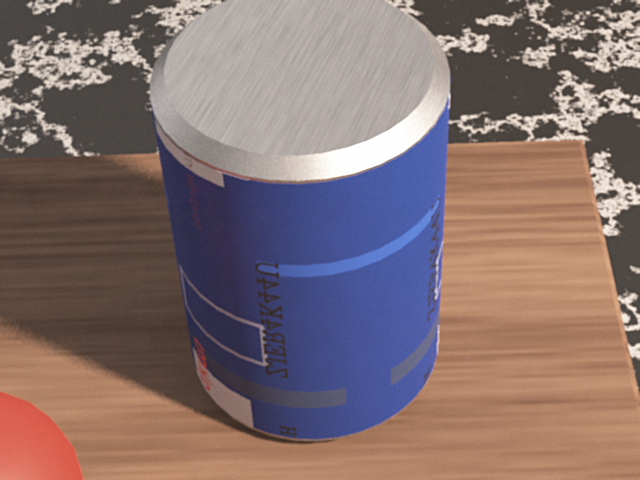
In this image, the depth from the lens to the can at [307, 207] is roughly 30.5 centimeters.
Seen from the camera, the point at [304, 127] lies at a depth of 30.5 centimeters.
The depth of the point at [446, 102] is 31.7 centimeters.
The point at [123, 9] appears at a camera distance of 156.5 centimeters.
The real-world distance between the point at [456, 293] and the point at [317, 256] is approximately 10.7 centimeters.
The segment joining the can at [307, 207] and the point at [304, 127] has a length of 1.9 centimeters.
